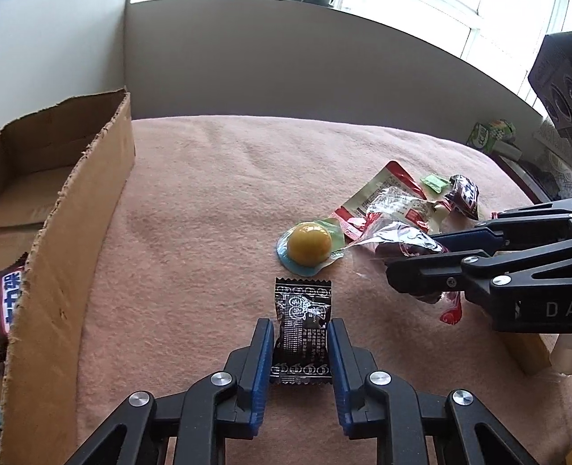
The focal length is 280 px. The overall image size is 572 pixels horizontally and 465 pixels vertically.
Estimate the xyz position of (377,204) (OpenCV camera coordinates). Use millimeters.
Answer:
(71, -23, 206)

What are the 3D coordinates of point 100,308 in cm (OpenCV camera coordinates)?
(-10.0, 3.8, 11.8)

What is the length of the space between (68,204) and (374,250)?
0.148 m

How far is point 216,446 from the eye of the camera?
0.050m

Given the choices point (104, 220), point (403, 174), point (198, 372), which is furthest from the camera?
point (403, 174)

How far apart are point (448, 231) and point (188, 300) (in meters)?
0.209

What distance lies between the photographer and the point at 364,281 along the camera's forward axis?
0.521 ft

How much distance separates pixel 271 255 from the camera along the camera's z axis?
0.534 feet

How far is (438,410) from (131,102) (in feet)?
2.648

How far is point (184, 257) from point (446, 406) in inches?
5.72

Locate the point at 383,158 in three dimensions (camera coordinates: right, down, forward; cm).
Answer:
(10.3, -8.0, 27.4)

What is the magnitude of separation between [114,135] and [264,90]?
23.02 inches

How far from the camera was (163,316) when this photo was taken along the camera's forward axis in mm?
123

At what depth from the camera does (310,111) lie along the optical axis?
0.695 m

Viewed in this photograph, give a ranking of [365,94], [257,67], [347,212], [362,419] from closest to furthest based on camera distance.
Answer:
1. [362,419]
2. [347,212]
3. [257,67]
4. [365,94]

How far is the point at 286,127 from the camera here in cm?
28.4

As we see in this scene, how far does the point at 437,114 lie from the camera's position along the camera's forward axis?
719 mm

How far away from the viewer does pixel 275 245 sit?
0.170 meters

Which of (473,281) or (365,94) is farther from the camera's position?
(365,94)

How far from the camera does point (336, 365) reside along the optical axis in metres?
0.085

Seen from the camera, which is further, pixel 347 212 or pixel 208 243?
pixel 347 212

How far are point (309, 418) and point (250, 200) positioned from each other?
0.465ft

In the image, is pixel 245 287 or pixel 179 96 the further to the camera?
pixel 179 96
